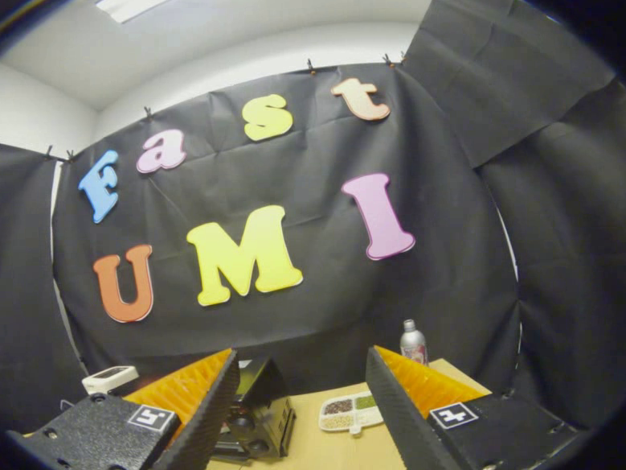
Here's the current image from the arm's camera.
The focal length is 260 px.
Of the oven near x=259, y=419 and the small bottle near x=412, y=343, the camera is closer to the oven.
From where the picture was taken, the spot at x=446, y=86 is about 83 centimeters away.
Of the spot at x=318, y=422 and the spot at x=158, y=417, the lower depth value goes to the spot at x=158, y=417.
The actual distance between the oven near x=259, y=419 and the spot at x=158, y=417 is close to 38 centimeters.
Relative to the camera, the spot at x=398, y=157 sits at a depth of 89 centimeters.
The camera sees the white divided dish near x=350, y=411 at a depth of 45 centimeters.
Between the spot at x=123, y=87 and the spot at x=337, y=112, the greater distance from the camera belongs to the spot at x=123, y=87.
